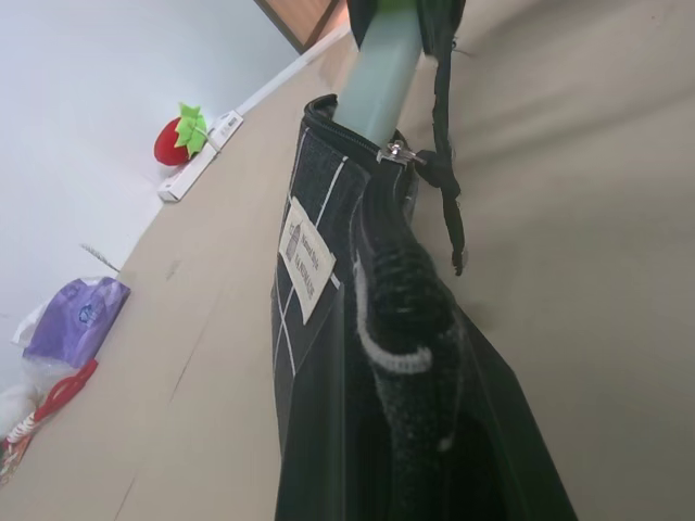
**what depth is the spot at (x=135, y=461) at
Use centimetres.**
26.6

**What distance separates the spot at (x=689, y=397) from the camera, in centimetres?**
10.2

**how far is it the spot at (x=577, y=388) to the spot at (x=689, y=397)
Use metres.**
0.025

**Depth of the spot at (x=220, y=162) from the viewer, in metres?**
0.648

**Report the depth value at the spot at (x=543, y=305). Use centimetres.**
14.2

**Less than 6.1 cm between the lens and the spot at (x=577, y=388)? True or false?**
false

